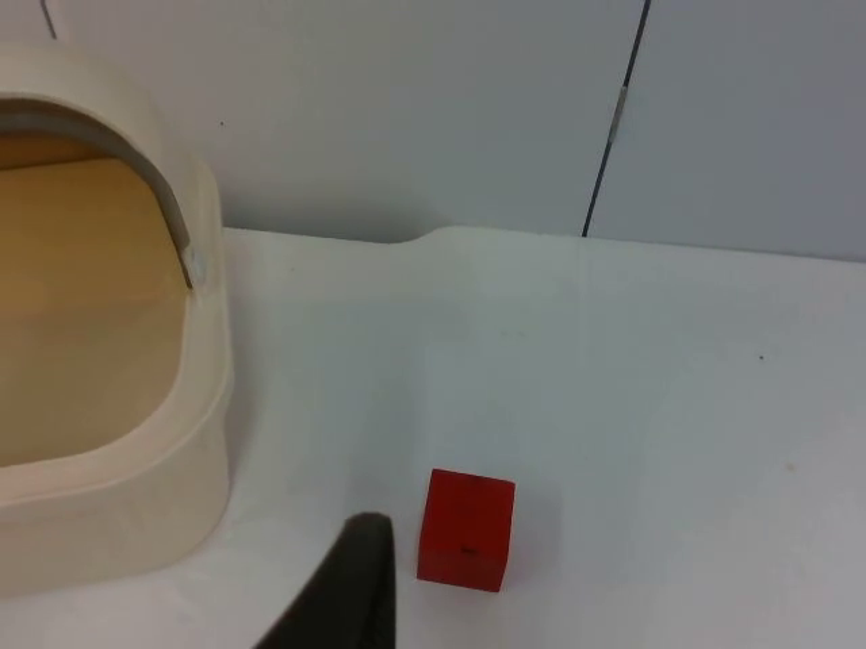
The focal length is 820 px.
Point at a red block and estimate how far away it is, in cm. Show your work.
Position in the image: (467, 529)
Edges: (457, 586), (476, 475)
Apparent span = √((476 - 457)² + (586 - 475)²) = 113 px
Physical span ≈ 6.7 cm
Distance = focal length × physical span / apparent span = 820 × 6.7 / 113 = 48.6 cm
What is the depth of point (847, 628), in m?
0.491
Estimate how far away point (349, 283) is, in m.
0.646
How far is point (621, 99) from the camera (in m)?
0.578
